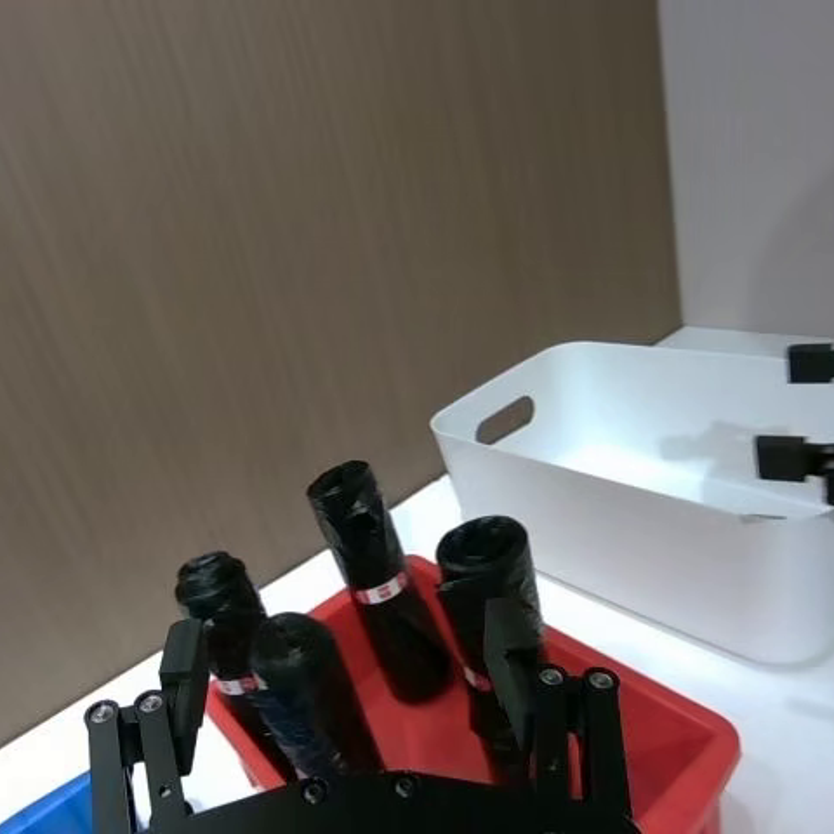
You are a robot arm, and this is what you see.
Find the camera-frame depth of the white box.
approximately 58.1 cm
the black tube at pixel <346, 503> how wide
approximately 3.5 cm
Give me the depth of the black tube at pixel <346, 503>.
approximately 40.0 cm
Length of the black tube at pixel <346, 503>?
approximately 16.0 cm
